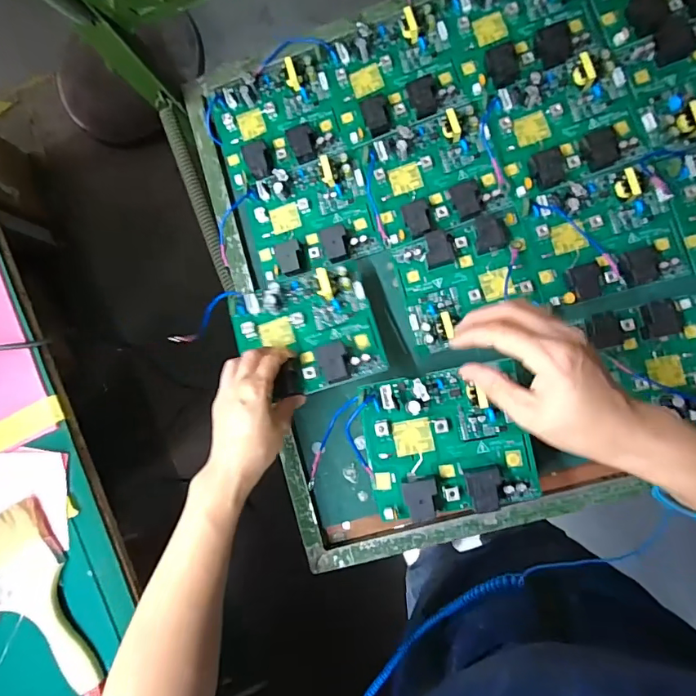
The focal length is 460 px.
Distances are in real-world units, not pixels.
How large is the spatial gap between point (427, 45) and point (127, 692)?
59.9 centimetres

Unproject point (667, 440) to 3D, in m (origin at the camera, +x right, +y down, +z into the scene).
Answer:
(0.178, 0.052, 0.259)

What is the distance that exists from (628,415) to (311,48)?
1.522 ft

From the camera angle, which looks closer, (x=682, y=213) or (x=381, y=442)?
(x=381, y=442)

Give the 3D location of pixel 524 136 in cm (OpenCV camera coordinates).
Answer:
(17.4, -20.8, 45.8)

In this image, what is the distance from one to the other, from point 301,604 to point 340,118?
1001 millimetres

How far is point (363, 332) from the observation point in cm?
43.8

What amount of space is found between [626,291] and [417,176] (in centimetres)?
23.0

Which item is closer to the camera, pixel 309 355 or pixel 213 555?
pixel 213 555

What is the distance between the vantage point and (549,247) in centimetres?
44.9

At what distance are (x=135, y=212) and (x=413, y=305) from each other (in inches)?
45.64

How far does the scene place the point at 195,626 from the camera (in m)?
0.31

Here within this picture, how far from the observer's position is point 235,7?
1210 mm

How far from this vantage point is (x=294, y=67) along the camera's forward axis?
48.5 cm

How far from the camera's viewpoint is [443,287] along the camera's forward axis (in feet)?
1.53

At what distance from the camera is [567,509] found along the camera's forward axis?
42.6 centimetres

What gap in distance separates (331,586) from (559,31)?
3.606 ft

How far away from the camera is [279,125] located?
506 mm

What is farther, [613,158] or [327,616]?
[327,616]

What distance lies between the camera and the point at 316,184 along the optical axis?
1.625ft

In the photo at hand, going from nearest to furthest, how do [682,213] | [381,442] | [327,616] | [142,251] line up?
[381,442], [682,213], [327,616], [142,251]

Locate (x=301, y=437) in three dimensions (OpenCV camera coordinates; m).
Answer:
(-0.049, 0.092, 0.480)

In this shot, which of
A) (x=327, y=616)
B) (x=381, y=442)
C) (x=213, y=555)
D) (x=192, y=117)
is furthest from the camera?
(x=327, y=616)
